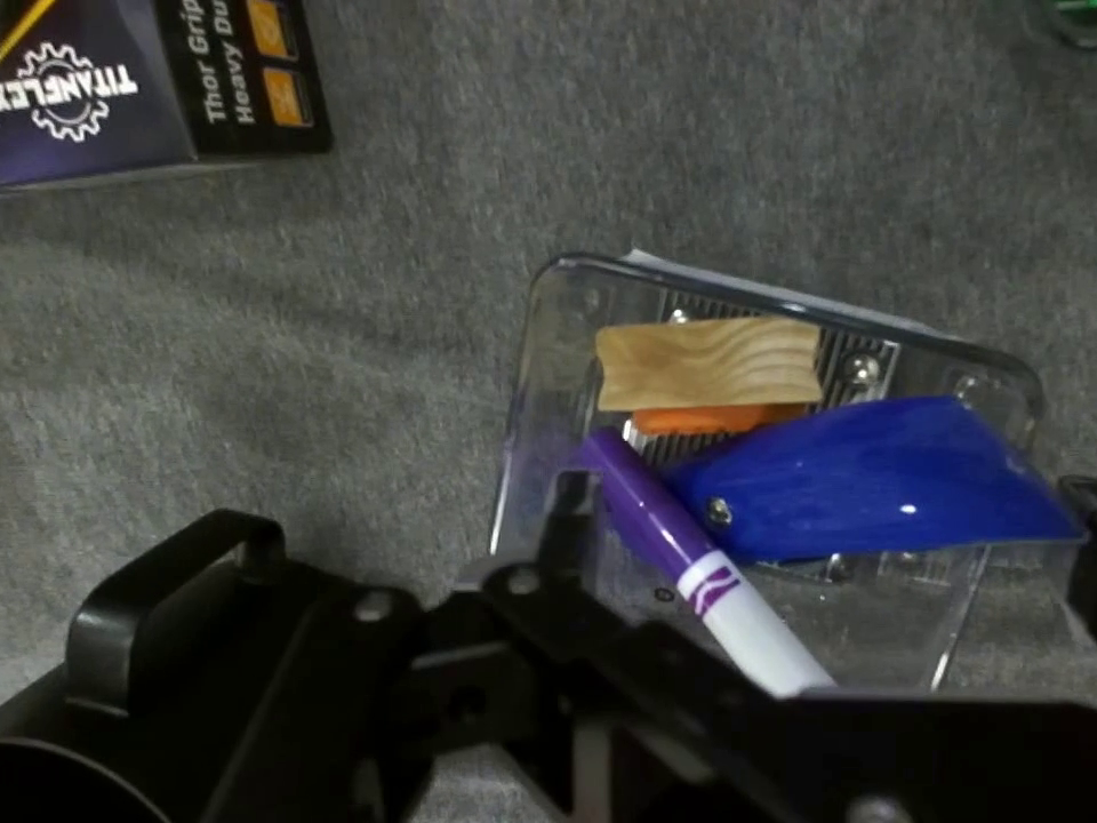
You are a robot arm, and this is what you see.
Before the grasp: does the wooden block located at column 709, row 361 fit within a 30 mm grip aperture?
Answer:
yep
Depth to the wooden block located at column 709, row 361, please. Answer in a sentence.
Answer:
The camera sees the wooden block located at column 709, row 361 at a depth of 19.2 cm.
